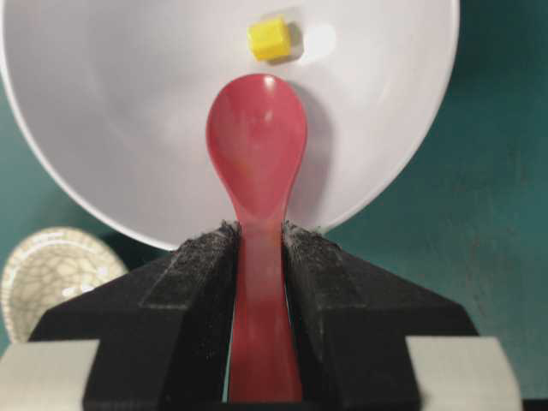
How far apart, point to point, are the block located at (270, 38) and the bowl located at (112, 103)? In centimetres, please. Answer in a sentence.
Measured point to point, the block located at (270, 38) and the bowl located at (112, 103) are 6.7 cm apart.
Quick one: depth of the bowl located at (112, 103)? In centimetres, please. Answer in a sentence.
The distance from the camera to the bowl located at (112, 103) is 21.8 cm.
Please tell me whether the surface at (434, 178) or the surface at (50, 38) is farther from the camera. Answer in a sentence.
Between the surface at (50, 38) and the surface at (434, 178), the one that lies farther from the camera is the surface at (434, 178).
what is distance of the surface at (229, 213) to the camera
In centimetres, please. Answer in a sentence.
The depth of the surface at (229, 213) is 20.6 cm.
